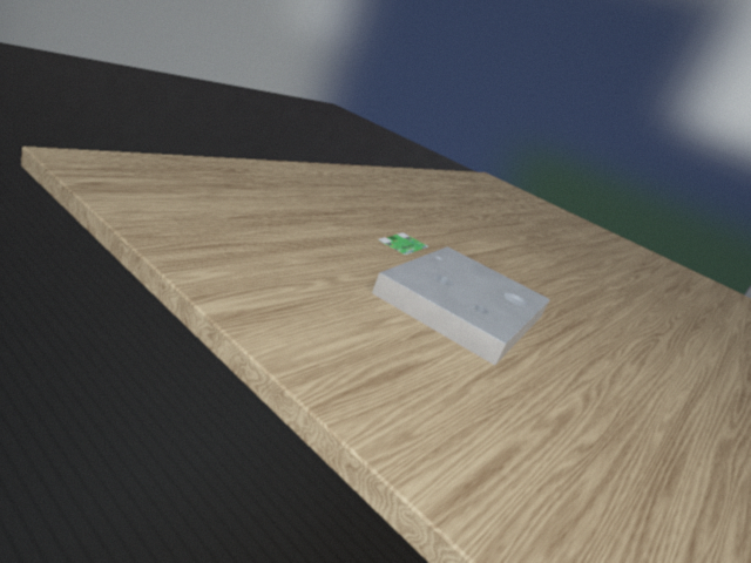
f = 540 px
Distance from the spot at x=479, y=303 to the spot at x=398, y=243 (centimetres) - 23.3 cm
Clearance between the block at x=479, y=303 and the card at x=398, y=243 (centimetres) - 4.5 cm
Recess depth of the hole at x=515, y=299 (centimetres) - 0.5 cm
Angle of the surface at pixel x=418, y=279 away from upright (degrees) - 90 deg
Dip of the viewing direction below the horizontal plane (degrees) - 23 deg
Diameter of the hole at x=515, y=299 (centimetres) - 3.4 cm
